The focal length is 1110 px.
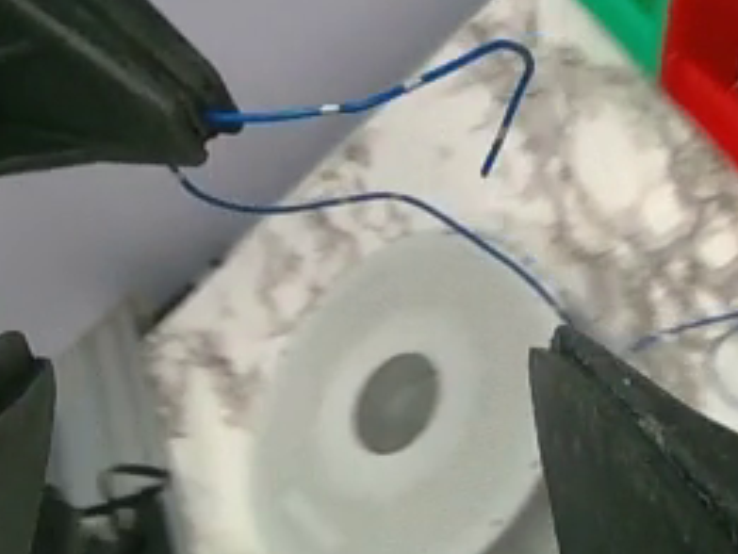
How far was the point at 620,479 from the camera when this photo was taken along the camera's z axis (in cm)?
10.5

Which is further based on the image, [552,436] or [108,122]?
[108,122]

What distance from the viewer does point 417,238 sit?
60.1 cm

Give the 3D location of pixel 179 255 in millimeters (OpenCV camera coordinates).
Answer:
(-153, -18, 889)

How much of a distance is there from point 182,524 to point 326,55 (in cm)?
34.9

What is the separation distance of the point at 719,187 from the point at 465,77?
0.750 ft

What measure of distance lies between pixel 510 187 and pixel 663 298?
0.140 m

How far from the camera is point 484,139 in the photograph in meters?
0.710

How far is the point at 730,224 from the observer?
0.561 meters

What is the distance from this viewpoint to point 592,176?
2.087 ft

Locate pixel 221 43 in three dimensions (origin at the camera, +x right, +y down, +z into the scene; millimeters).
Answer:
(-106, -168, 783)

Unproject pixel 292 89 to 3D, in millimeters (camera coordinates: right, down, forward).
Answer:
(-58, -142, 824)

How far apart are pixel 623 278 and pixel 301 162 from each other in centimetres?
34.9

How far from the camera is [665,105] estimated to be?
24.59 inches

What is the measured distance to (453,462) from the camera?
1.691 ft

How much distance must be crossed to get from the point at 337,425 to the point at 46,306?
0.393 meters

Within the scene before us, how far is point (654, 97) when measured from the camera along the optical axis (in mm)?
633

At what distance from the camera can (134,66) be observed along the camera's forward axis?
17.9 centimetres

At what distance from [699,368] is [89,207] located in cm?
48.7
